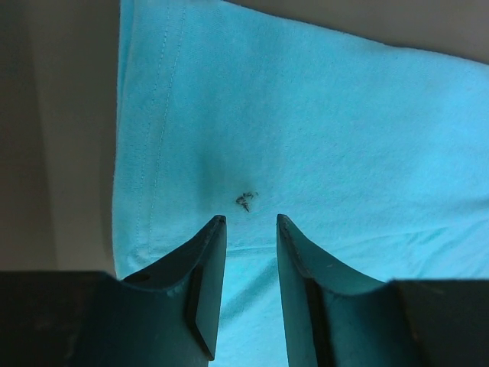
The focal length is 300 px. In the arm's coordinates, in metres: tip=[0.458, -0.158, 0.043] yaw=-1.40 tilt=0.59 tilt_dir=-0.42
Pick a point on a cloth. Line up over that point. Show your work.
Cloth: at (355, 137)
Going straight down, the gripper lands at: (236, 202)
Offset right in the image ≈ 0.072 m
Offset up in the image ≈ 0.032 m
Image right, in the arm's axes = (cos(yaw), sin(yaw)) = (cos(-1.40), sin(-1.40)) = (0.170, -0.985)
Image up, in the arm's axes = (-sin(yaw), cos(yaw)) = (0.985, 0.170)
Move = offset right × image right + offset up × image up = 0.072 × (0.170, -0.985) + 0.032 × (0.985, 0.170) = (0.044, -0.065) m
New position = tip + move = (0.458, -0.158) + (0.044, -0.065) = (0.502, -0.223) m
Length of the move = √(0.044² + (-0.065)²) = 0.078 m
Already lined up (within 0.02 m)? 0.078 ≥ 0.02, so no
